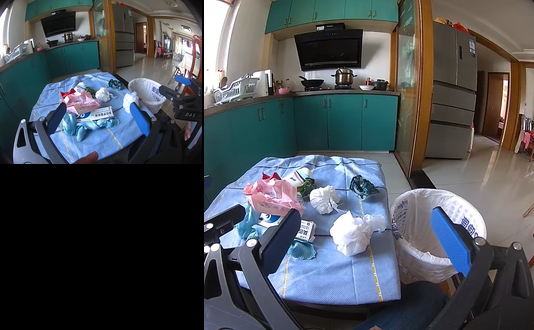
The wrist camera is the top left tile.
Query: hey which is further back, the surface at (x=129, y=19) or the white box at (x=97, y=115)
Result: the surface at (x=129, y=19)
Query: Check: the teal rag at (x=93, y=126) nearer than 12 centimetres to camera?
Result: no
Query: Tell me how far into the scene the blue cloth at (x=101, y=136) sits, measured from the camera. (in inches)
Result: 8.0 inches
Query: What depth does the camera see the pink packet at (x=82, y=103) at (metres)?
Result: 0.258 metres
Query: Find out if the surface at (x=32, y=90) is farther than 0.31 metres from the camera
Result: yes
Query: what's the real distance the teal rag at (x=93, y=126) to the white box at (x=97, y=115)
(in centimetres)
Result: 4.7 centimetres
